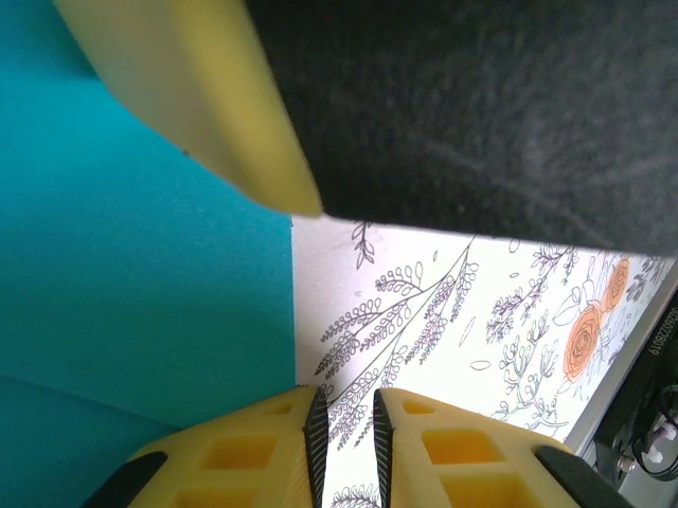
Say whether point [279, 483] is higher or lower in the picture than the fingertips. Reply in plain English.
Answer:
In the picture, point [279, 483] appears lower than the fingertips.
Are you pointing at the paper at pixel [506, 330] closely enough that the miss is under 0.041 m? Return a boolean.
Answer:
False
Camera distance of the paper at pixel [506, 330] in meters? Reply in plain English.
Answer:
In camera coordinates, the paper at pixel [506, 330] has a depth of 0.147 m.
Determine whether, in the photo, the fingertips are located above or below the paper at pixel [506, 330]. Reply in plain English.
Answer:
The fingertips appear below the paper at pixel [506, 330] in the photo.
